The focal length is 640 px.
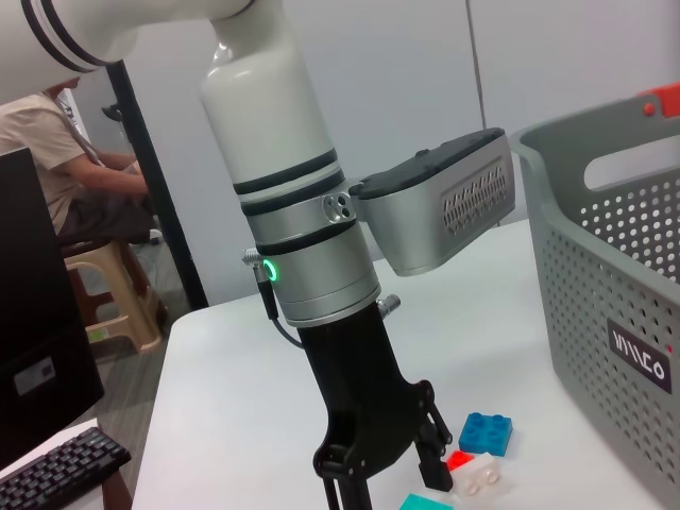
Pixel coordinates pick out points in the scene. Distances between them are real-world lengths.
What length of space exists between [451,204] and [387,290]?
39.5 cm

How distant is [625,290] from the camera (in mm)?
334

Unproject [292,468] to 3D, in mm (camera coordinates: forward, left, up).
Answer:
(486, 40, -157)

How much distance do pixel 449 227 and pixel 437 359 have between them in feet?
0.86

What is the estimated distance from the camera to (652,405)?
1.121 feet

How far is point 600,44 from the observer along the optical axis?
0.75 m

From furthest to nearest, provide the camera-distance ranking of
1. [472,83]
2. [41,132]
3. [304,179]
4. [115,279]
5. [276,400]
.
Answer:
[115,279] → [41,132] → [472,83] → [276,400] → [304,179]

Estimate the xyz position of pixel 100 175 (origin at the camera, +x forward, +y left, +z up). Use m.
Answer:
(2.155, 0.817, 0.276)

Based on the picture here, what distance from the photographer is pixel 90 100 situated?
337.0cm

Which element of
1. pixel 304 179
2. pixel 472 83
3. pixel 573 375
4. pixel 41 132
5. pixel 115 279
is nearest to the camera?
pixel 304 179

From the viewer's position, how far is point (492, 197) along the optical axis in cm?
35.9

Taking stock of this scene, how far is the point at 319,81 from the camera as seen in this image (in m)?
0.74

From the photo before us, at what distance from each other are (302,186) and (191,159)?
48.9 cm

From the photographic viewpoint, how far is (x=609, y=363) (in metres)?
0.38

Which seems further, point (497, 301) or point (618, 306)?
point (497, 301)

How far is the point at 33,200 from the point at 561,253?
581 mm

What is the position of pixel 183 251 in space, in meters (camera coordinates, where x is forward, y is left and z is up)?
(1.207, 0.305, 0.014)

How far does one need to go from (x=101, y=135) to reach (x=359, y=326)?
135.35 inches

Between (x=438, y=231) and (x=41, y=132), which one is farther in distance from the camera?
(x=41, y=132)

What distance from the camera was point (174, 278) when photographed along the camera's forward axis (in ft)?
9.78

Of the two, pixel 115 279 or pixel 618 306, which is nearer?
pixel 618 306

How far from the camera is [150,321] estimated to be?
246.1cm

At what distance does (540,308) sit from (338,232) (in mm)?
341
